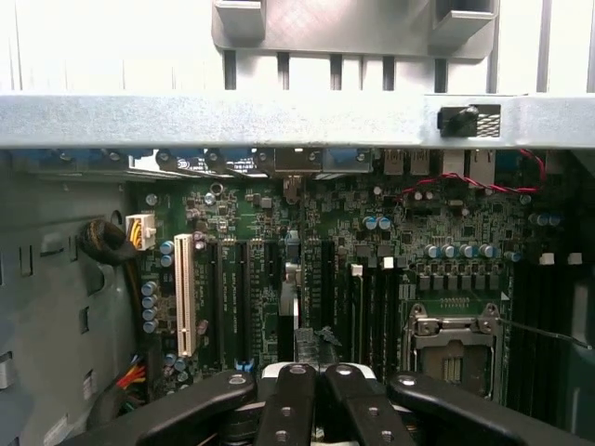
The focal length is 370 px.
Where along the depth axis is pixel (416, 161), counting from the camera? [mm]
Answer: 246 millimeters.
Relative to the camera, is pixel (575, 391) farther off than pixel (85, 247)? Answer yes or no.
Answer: Yes.
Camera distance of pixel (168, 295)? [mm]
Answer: 266 millimeters.
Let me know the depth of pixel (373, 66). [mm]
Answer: 274 millimeters.
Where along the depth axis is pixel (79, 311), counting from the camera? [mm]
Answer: 203 millimeters.
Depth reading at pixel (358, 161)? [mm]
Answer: 152 millimeters.
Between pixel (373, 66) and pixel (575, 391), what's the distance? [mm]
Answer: 289 millimeters.
